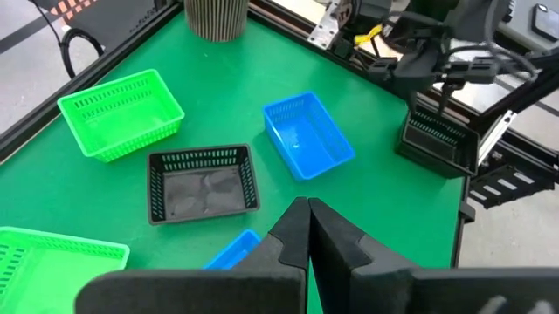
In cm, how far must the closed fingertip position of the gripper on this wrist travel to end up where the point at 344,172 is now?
45.6

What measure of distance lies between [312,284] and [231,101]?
0.364 metres

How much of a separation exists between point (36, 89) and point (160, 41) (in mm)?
1194

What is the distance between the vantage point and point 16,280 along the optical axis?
34.9 cm

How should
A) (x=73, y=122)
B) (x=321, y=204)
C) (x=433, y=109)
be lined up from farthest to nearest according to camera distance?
(x=433, y=109) → (x=73, y=122) → (x=321, y=204)

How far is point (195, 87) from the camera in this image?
21.99 inches

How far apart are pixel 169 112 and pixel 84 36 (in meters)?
1.187

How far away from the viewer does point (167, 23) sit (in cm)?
62.0

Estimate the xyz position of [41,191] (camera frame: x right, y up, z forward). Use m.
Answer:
(-0.349, -0.047, 0.406)

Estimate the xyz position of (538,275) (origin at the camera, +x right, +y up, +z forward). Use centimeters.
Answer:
(3.1, -1.4, 3.4)

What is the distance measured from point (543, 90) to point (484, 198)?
38.6 centimetres

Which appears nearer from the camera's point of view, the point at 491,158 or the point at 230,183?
the point at 230,183

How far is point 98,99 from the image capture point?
1.501 feet

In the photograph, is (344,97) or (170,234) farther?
(344,97)

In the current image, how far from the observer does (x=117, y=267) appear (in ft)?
1.246

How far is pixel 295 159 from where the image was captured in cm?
53.4

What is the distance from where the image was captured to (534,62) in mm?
545

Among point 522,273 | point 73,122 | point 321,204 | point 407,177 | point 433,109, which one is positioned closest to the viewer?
point 522,273

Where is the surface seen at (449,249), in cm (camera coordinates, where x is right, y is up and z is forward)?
(31.9, -17.1, 53.5)

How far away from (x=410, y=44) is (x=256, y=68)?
309 millimetres

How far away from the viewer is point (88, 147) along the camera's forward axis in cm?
40.4

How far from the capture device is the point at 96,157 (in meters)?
0.410

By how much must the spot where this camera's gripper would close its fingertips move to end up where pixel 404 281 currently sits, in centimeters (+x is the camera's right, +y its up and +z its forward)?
(0.6, 0.3, -7.2)

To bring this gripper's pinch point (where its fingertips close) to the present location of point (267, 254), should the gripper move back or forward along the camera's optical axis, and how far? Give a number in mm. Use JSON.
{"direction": "back", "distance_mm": 48}

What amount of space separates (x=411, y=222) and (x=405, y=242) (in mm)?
44

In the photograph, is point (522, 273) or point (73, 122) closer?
point (522, 273)

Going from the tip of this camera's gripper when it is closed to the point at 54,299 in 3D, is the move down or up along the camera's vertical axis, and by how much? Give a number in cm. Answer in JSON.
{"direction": "down", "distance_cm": 15.6}
